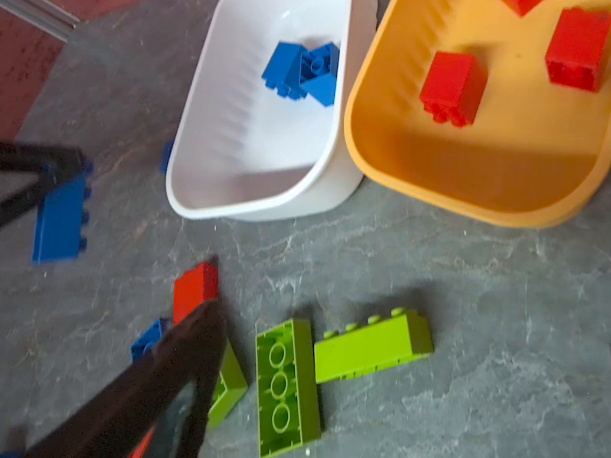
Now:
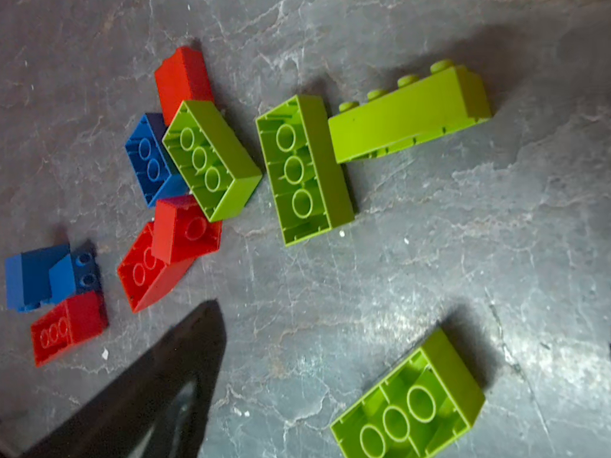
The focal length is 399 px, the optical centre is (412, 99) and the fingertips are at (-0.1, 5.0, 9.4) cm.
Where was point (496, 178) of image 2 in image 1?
[434, 406]
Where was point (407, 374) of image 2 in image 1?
out of view
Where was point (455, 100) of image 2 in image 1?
[405, 341]
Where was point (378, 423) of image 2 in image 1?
out of view
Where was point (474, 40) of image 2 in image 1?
[424, 290]
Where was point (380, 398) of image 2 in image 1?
out of view
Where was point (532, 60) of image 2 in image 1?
[461, 310]
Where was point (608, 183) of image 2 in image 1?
[509, 416]
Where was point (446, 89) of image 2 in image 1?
[400, 330]
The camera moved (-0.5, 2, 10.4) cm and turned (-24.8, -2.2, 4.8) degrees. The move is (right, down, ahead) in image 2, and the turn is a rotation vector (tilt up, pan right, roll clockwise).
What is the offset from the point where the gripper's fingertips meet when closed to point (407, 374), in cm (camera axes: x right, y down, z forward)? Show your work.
Same point in image 1: out of view, so can't triangulate
Estimated depth ≈ 16.8 cm
Right of the camera ≈ -0.2 cm
Down from the camera ≈ 10.9 cm
Offset = (right, down, depth) − fingertips = (-0.2, 10.9, 16.8) − (-0.1, 5.0, 9.4) = (-0.1, 5.9, 7.4) cm
Between the fingers? no
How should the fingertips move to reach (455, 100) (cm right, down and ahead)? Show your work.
Same point in image 1: (405, 341)
Lens distortion: small, but non-square pixels can throw off triangulation
Estimated depth ≈ 14.9 cm
Right of the camera = (x − centre x) × depth ÷ focal length = (455 − 412) × 14.9 ÷ 399 = 1.6 cm
Down from the camera = (y − centre y) × depth ÷ focal length = (100 − 99) × 14.9 ÷ 399 = 0.0 cm
Offset = (right, down, depth) − fingertips = (1.6, 0.0, 14.9) − (-0.1, 5.0, 9.4) = (1.7, -5.0, 5.5) cm
Between the fingers? no
